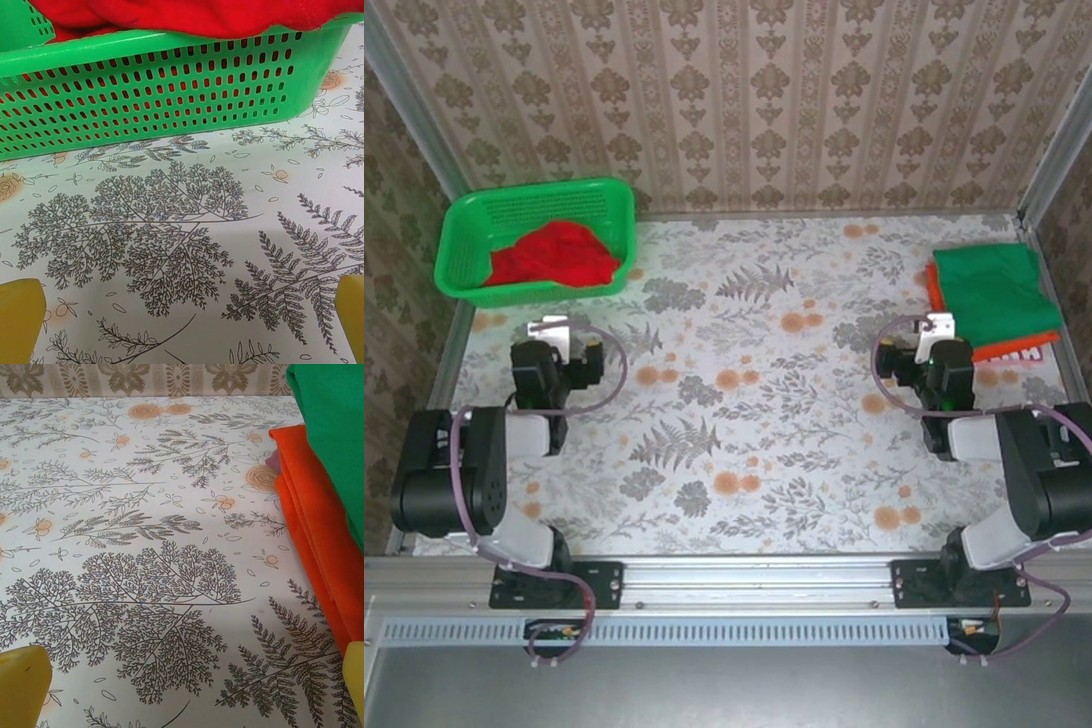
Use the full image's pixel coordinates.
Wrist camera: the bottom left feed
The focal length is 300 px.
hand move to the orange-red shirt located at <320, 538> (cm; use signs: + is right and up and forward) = [+6.7, +0.9, +7.4]
